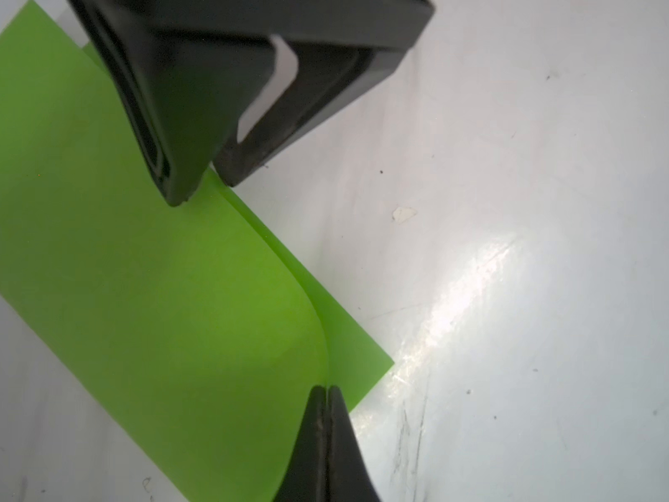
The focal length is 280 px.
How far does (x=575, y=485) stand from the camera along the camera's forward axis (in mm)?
131

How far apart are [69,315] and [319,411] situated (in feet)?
0.38

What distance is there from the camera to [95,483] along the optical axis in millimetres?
123

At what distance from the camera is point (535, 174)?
132mm

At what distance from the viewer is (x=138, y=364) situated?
118mm

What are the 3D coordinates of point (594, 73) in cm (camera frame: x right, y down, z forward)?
(12.1, -7.7, 13.3)

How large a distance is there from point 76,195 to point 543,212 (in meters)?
0.21

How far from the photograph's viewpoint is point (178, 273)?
0.390 feet

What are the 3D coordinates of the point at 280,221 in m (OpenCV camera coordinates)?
(-0.025, -0.013, 0.127)

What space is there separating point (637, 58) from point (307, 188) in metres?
0.16

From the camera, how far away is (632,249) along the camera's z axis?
0.436 ft

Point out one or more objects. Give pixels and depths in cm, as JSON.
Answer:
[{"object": "paper", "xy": [123, 260], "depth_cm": 11.7}]

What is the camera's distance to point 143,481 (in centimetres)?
12.4

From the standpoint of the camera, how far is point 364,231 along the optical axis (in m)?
0.13

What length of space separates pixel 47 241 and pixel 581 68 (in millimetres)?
251
